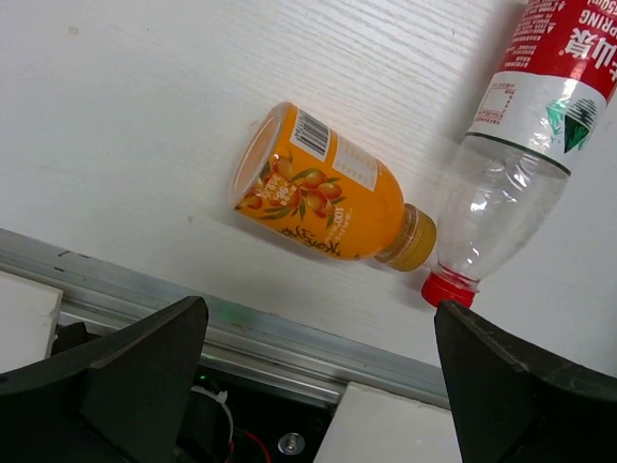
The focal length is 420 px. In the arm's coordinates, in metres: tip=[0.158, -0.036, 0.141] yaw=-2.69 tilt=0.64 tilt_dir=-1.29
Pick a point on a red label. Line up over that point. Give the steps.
Red label: pixel (585, 42)
Going straight down, the gripper lands at: (306, 253)
Offset right in the picture ≈ 0.136 m
Offset up in the picture ≈ 0.105 m
Picture right, in the arm's axes = (cos(yaw), sin(yaw)) = (cos(-2.69), sin(-2.69)) = (-0.900, -0.436)
Picture up, in the arm's axes = (-sin(yaw), cos(yaw)) = (0.436, -0.900)
Move = offset right × picture right + offset up × picture up = 0.136 × (-0.900, -0.436) + 0.105 × (0.436, -0.900) = (-0.077, -0.154) m
Goal = tip + move = (0.158, -0.036) + (-0.077, -0.154) = (0.081, -0.190) m
Distance to move = √((-0.077)² + (-0.154)²) = 0.172 m
Already lined up (within 0.02 m)? 0.172 ≥ 0.02, so no
